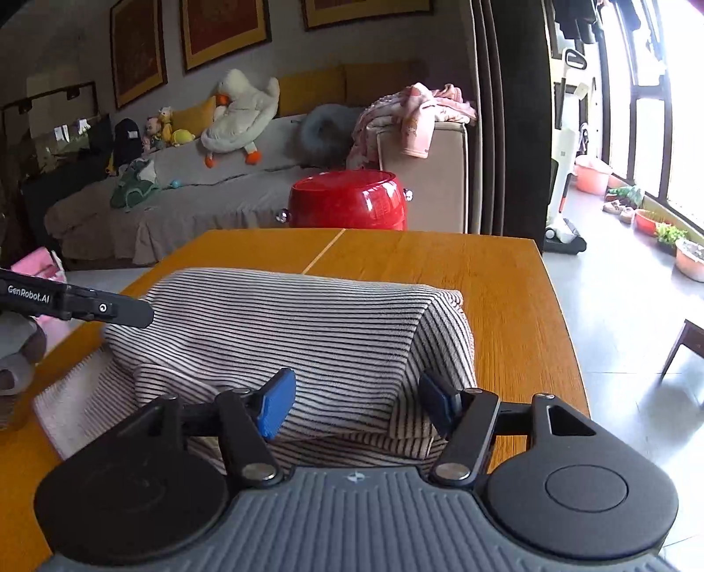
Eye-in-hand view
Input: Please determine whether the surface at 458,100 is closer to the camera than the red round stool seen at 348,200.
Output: no
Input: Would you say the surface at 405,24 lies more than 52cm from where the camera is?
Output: yes
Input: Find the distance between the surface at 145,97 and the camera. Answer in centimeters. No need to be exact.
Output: Maybe 178cm.
